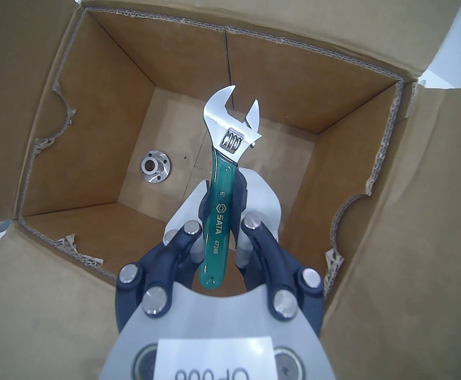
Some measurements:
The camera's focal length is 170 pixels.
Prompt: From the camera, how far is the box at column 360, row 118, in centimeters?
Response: Maybe 16.1 cm.

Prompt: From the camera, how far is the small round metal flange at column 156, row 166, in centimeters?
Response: Maybe 28.2 cm.

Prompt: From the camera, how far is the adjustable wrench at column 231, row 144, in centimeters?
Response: Maybe 12.0 cm.

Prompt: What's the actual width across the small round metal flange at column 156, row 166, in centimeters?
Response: About 4.9 cm across.

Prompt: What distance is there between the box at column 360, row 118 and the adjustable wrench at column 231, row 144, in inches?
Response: Around 5.6 in, point to point.

